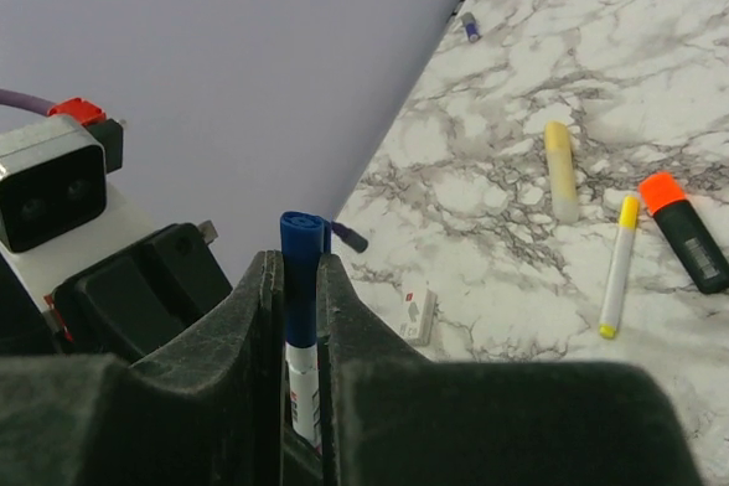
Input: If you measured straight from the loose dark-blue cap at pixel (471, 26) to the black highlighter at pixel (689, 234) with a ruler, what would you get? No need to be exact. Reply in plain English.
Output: That's roughly 474 mm.
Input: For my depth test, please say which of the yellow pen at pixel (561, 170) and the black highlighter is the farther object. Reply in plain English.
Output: The yellow pen sits farther back.
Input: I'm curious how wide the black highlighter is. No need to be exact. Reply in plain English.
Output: Somewhere near 27 mm.
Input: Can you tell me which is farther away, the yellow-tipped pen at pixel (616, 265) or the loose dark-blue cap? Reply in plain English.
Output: Probably the loose dark-blue cap.
